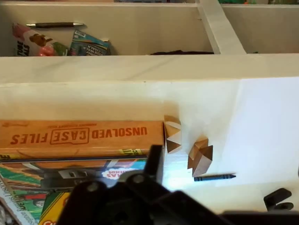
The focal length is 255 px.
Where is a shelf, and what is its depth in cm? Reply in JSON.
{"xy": [146, 31], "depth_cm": 69.2}
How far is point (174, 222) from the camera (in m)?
0.085
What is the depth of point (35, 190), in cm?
37.5
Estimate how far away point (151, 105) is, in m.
0.361
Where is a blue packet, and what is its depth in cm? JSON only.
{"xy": [88, 43], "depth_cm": 66.6}
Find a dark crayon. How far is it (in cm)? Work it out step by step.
Position in the image: (215, 178)
Edge pixels: (194, 179), (235, 175)
Apparent size = √((235 − 194)² + (179 − 175)²) = 41 px
Actual size ≈ 8.6 cm
Depth = focal length × actual size ÷ apparent size = 255 × 8.6 ÷ 41 = 53.5 cm
